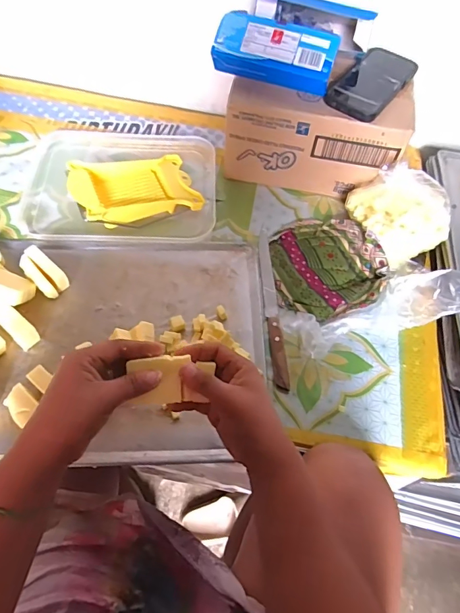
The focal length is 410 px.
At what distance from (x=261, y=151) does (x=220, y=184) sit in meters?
0.101

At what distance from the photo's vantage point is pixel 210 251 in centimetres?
64.0

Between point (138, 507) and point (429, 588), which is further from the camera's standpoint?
point (429, 588)

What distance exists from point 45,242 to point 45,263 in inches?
3.10

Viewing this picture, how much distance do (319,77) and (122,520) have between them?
66.2cm

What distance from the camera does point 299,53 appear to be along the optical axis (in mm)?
574

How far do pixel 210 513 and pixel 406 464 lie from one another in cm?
73.3

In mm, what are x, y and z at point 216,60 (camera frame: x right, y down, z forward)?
(-20, -368, 609)

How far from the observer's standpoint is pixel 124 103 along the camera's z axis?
807mm

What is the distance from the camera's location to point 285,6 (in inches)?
23.02

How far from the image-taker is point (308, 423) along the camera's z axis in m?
0.512

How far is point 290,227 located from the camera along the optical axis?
0.675 metres

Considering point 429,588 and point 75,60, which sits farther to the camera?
point 429,588

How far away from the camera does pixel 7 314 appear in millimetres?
527

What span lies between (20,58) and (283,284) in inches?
28.28

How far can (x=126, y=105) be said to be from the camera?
80.7 cm

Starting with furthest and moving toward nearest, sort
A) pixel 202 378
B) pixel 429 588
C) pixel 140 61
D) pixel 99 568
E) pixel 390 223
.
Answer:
pixel 429 588
pixel 140 61
pixel 390 223
pixel 99 568
pixel 202 378

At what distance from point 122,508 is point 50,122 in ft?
2.249

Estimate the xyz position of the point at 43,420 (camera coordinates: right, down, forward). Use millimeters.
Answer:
(-151, 92, 329)

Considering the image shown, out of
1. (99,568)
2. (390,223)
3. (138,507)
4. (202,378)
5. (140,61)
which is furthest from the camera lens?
(140,61)

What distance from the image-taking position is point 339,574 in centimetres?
33.2

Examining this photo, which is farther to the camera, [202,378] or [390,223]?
[390,223]

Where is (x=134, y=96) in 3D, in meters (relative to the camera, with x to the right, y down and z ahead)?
(-0.200, -0.441, 0.853)
